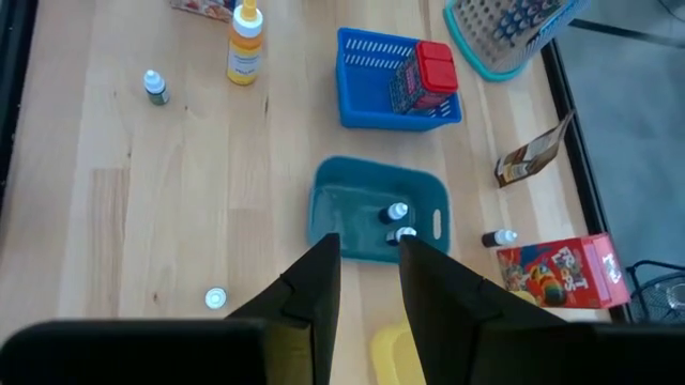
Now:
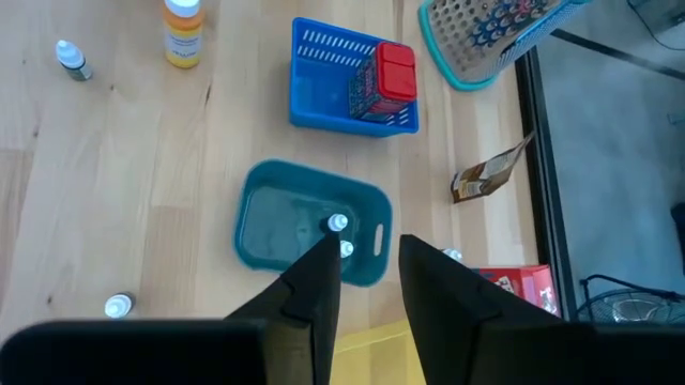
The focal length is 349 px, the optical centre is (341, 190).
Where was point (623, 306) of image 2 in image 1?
[677, 290]
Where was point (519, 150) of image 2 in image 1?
[561, 128]
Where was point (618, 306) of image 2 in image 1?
[672, 291]
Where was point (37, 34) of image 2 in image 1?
[123, 69]
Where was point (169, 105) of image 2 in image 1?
[235, 118]
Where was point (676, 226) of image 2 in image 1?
out of view
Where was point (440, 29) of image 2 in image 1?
[467, 25]
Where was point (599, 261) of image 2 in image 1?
[646, 247]
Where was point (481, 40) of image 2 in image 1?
[509, 30]
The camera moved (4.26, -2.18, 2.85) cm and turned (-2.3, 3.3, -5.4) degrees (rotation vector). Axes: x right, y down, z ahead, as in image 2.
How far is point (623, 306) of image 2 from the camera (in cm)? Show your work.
Match in image 1: (677, 290)
Lens distortion: small
With the camera's turn undone = (677, 290) rotated by (2.3, -3.3, 5.4) degrees = (627, 299)
Disparity in y = 299 - 306 = -7 px, too small to triangulate
Estimated depth ≈ 153.4 cm
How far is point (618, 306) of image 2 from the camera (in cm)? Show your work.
Match in image 1: (672, 291)
Lens distortion: small
With the camera's turn undone = (672, 291) rotated by (2.3, -3.3, 5.4) degrees = (623, 299)
Disparity in y = 299 - 306 = -7 px, too small to triangulate
Estimated depth ≈ 154.7 cm
